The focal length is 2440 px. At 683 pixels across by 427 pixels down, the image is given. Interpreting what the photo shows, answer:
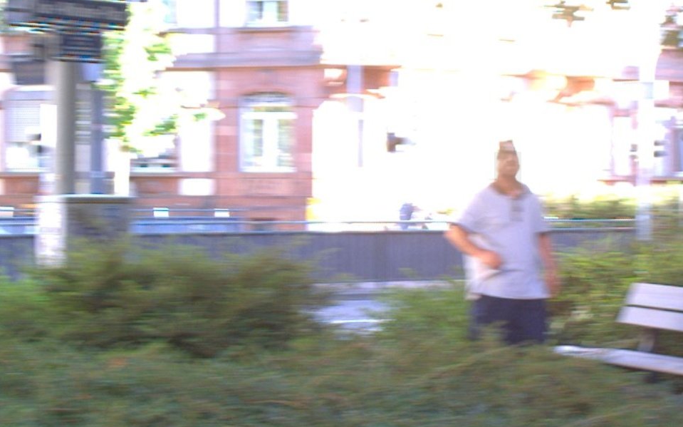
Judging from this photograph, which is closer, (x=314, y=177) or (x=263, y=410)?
(x=263, y=410)

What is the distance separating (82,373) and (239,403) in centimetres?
119

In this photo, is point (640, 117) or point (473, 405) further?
point (640, 117)

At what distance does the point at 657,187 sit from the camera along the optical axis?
2525 inches

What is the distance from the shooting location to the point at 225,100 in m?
63.7

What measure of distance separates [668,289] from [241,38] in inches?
1941

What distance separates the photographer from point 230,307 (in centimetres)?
1341

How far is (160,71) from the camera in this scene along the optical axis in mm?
58622

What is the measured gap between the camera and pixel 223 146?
63.8 m

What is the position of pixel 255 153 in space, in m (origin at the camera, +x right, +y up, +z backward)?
(-2.24, 1.54, -63.45)

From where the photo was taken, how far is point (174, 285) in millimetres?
13867

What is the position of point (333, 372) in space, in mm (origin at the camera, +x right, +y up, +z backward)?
(-36, -723, -11178)

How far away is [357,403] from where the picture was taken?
1007 cm

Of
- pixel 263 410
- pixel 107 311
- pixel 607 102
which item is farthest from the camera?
pixel 607 102

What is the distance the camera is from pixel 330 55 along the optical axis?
62483 mm

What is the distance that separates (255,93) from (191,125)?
3685 mm

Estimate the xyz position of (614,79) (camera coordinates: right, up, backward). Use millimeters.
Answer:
(7511, 3668, -67609)

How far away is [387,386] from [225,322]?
2815 mm

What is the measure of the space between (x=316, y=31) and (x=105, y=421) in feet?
174

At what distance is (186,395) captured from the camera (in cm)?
1010

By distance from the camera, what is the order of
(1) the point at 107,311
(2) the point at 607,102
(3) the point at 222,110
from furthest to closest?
(2) the point at 607,102, (3) the point at 222,110, (1) the point at 107,311

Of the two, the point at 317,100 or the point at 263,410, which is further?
the point at 317,100

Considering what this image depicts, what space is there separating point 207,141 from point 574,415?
53362mm
